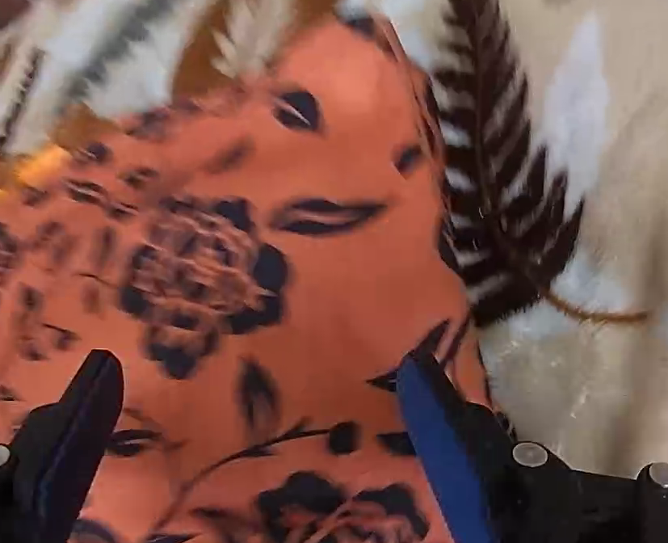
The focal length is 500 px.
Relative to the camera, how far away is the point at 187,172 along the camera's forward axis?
0.217 metres

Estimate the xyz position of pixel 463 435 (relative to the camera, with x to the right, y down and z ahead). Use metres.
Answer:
(0.025, 0.031, 0.088)

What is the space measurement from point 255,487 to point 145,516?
0.156 feet

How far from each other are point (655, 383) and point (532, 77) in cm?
12.7

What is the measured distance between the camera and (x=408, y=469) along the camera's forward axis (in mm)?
138

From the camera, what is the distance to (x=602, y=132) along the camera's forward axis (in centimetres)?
15.8

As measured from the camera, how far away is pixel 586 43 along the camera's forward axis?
0.566 feet

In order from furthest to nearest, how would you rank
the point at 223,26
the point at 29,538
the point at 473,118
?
the point at 223,26, the point at 473,118, the point at 29,538

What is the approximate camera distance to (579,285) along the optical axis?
153 mm

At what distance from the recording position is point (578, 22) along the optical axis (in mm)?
177

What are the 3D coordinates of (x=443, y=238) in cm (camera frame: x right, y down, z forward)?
(3.5, -1.0, 15.5)

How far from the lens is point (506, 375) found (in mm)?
157

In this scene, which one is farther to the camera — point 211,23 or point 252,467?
point 211,23

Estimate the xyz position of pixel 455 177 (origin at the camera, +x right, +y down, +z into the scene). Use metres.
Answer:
(0.048, -0.035, 0.188)

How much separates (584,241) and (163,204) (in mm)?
175

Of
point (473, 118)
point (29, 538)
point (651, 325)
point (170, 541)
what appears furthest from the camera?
point (473, 118)

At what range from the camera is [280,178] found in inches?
7.66

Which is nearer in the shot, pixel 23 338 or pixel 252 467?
pixel 252 467

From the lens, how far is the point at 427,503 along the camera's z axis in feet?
0.429

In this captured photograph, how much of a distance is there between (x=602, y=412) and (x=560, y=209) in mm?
71

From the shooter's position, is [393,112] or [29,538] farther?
[393,112]

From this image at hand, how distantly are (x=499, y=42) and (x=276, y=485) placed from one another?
7.78 inches

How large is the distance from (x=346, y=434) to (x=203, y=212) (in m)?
0.109
